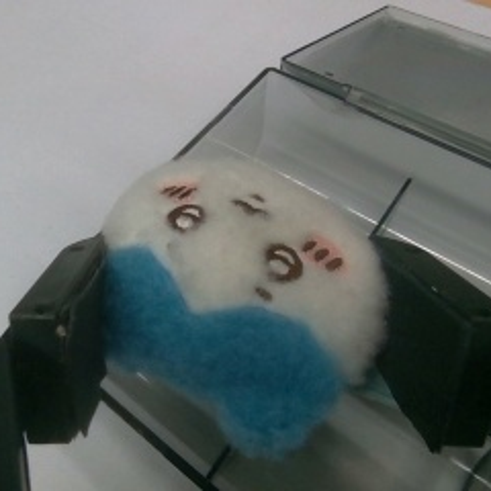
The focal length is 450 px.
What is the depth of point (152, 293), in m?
0.074
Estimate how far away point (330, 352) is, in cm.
7.0
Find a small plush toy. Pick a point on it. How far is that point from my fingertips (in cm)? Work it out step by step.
Where the fingertips would meet: pixel (228, 271), depth ≈ 11.2 cm
Small plush toy: pixel (246, 295), depth ≈ 6.7 cm
Ahead = object depth − fingertip depth = 6.7 − 11.2 = -4.5 cm
Right of the fingertips ≈ -0.1 cm
Down from the fingertips ≈ 0.1 cm
Straight-line distance = √(ahead² + right² + down²) = √((-4.5)² + (-0.1)² + 0.1²) = 4.5 cm
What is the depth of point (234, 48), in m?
0.241
